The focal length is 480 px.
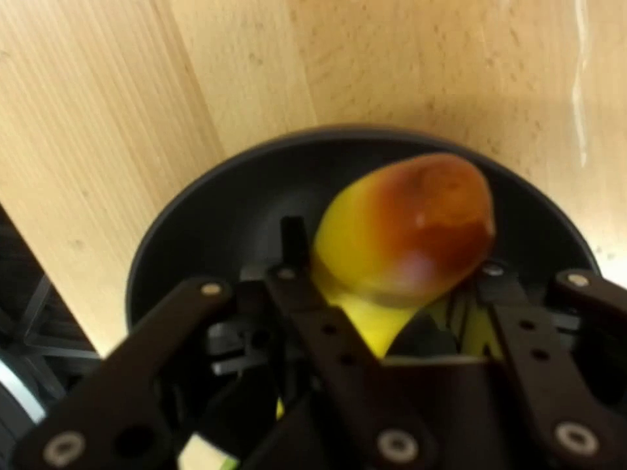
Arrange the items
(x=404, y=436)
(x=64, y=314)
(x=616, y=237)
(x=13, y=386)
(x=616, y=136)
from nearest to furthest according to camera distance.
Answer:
(x=404, y=436)
(x=616, y=136)
(x=616, y=237)
(x=13, y=386)
(x=64, y=314)

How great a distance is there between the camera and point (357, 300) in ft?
0.448

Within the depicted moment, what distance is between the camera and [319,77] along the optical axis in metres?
0.188

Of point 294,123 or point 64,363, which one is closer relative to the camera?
point 294,123

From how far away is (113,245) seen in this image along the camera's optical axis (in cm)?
23.9

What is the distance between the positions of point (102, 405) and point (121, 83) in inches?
6.11

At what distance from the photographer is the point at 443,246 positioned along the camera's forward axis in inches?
4.89

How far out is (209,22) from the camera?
0.594ft

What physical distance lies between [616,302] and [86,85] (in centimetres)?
20.1

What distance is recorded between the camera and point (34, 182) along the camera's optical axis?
224 mm

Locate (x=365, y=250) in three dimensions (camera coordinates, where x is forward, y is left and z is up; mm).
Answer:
(131, -14, -4)

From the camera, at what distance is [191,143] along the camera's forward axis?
0.207 meters

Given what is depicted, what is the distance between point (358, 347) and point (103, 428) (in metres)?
0.045

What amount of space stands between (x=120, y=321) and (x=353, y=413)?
0.224 m

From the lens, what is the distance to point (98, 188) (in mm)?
223

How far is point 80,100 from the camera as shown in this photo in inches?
7.92

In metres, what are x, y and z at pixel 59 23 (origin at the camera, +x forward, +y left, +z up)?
(0.186, 0.101, 0.084)

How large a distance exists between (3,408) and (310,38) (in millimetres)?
1234

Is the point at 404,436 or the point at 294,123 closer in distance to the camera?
the point at 404,436

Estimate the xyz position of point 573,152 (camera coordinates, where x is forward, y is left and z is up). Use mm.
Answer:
(195, -103, 33)

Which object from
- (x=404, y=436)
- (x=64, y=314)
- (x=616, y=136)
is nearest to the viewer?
(x=404, y=436)

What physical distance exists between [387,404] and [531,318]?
1.66 inches

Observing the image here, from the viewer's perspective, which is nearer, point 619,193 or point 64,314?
point 619,193
